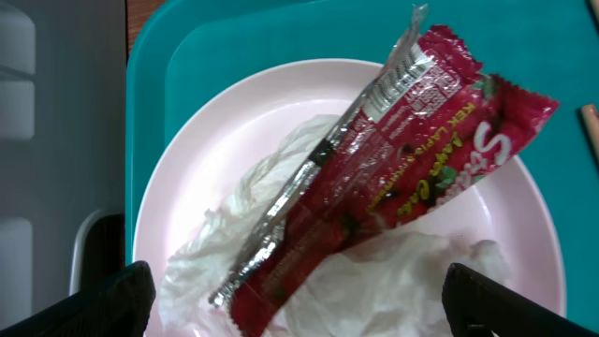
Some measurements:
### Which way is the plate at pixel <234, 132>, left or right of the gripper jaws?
left

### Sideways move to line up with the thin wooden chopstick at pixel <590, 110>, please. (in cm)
right 12.6 cm

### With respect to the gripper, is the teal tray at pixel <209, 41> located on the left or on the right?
left

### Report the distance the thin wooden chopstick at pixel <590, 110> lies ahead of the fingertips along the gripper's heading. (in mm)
roughly 57 mm

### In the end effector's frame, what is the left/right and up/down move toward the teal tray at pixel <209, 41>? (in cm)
left 5.2 cm and up 6.4 cm

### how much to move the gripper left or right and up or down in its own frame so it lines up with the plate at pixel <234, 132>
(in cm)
left 3.3 cm and up 2.2 cm

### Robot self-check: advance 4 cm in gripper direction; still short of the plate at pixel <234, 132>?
yes

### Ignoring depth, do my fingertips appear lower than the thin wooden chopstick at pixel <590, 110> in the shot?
yes

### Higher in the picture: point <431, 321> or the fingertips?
the fingertips

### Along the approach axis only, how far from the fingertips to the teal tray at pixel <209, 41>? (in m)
roughly 0.119 m

